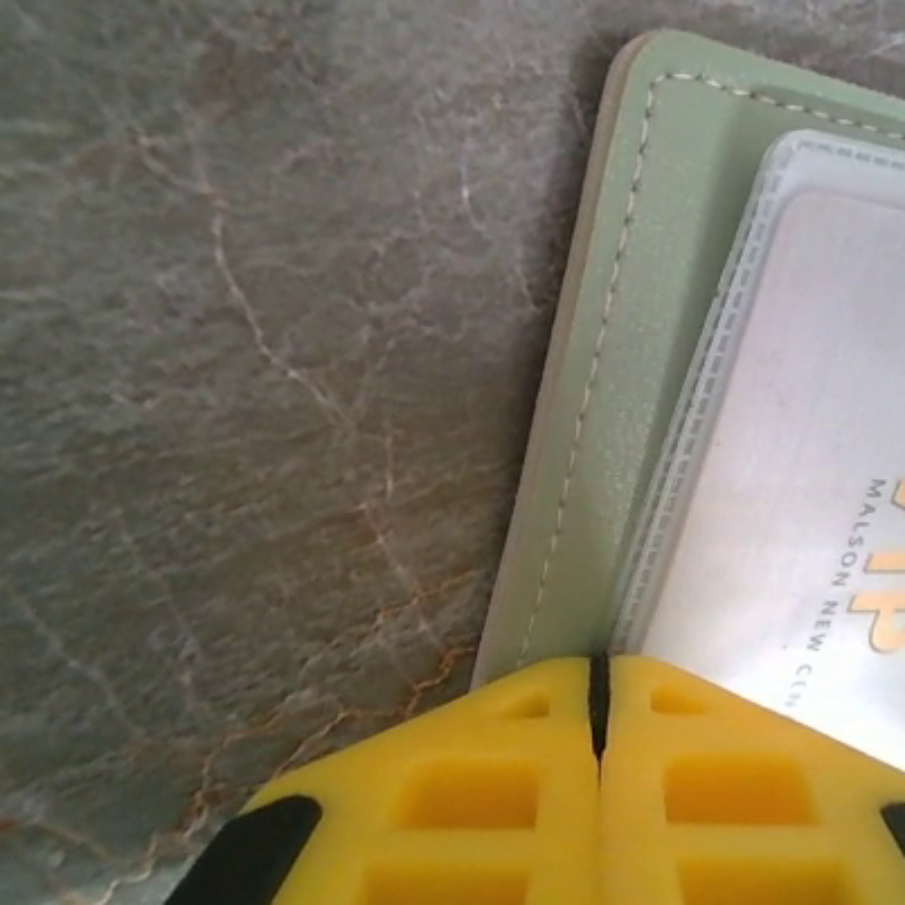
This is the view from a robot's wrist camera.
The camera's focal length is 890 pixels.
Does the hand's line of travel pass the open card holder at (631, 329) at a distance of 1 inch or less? no
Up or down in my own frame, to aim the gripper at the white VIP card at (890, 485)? up
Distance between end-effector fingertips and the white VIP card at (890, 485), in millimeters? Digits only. 39
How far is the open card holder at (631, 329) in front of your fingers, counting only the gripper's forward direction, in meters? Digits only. 0.005
